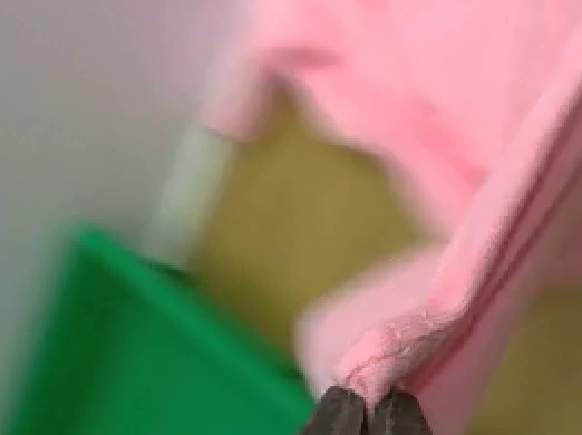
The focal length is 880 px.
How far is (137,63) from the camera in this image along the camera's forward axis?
1.778ft

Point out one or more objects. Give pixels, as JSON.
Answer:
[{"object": "pink cloth", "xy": [536, 54]}]

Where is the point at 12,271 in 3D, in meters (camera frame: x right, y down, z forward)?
(-0.163, 0.033, 0.540)

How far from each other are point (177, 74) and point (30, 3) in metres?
0.100

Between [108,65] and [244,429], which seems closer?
[244,429]

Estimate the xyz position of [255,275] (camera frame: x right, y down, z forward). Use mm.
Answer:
(-20, 34, 509)

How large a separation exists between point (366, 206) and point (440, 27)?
0.318 feet

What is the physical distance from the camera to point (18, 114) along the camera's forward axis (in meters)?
0.508

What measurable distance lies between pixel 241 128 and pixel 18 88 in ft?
0.407

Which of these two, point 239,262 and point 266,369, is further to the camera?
point 239,262

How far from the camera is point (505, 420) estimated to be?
14.74 inches

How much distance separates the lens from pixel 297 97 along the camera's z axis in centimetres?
51.2

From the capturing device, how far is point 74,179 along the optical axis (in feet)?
1.785

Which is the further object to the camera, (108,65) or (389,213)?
(108,65)

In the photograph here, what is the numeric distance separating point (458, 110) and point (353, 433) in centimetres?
30.6

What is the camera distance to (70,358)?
0.567 metres

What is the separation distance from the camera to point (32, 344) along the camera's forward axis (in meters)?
0.565

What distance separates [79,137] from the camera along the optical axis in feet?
1.756
